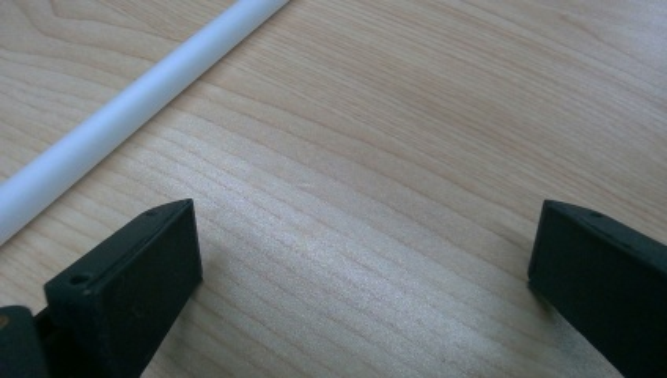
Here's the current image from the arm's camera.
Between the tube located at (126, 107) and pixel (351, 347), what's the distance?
Roughly 10.3 centimeters in a straight line.
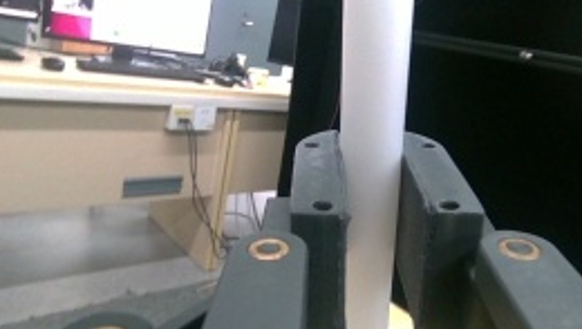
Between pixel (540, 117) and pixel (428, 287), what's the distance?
Roughly 129.0 centimeters in a straight line.
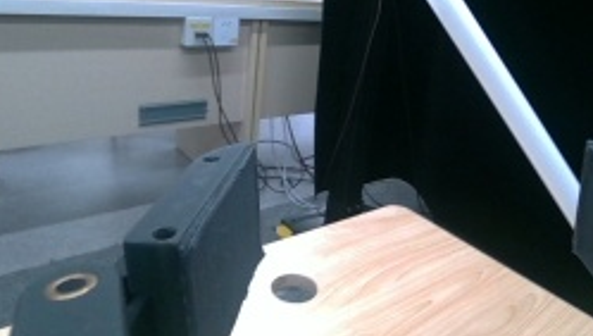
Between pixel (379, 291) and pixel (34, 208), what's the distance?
Roughly 153.3 centimeters in a straight line.
